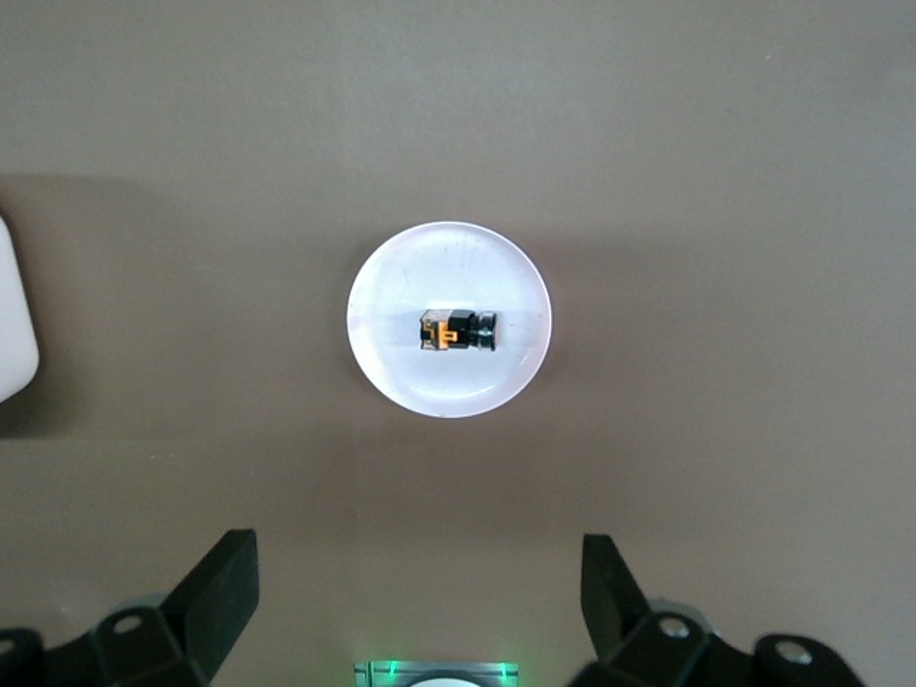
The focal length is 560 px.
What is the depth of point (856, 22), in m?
0.436
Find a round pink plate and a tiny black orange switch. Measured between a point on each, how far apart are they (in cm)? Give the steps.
Round pink plate: pixel (378, 357), depth ≈ 52.8 cm
Tiny black orange switch: pixel (458, 329), depth ≈ 48.1 cm
Offset across the image ≈ 8.0 cm
Depth offset = 52.8 - 48.1 = 4.7 cm
Distance = √(offset across the image² + depth offset²) = √(8.0² + 4.7²) = 9.3 cm
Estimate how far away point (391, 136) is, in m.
0.470
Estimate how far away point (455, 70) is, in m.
0.453
